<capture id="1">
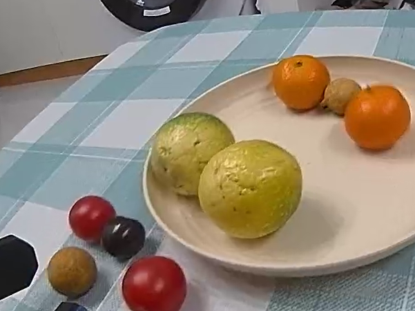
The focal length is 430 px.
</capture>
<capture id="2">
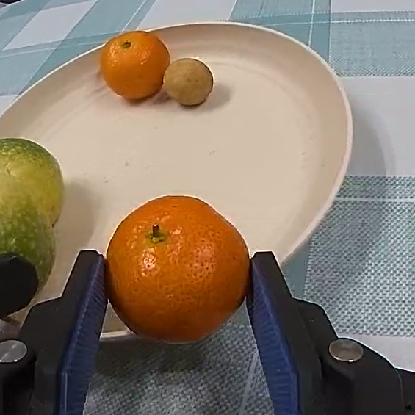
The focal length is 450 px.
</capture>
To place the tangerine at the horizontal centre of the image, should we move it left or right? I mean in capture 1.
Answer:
left
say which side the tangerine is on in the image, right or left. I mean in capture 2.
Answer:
left
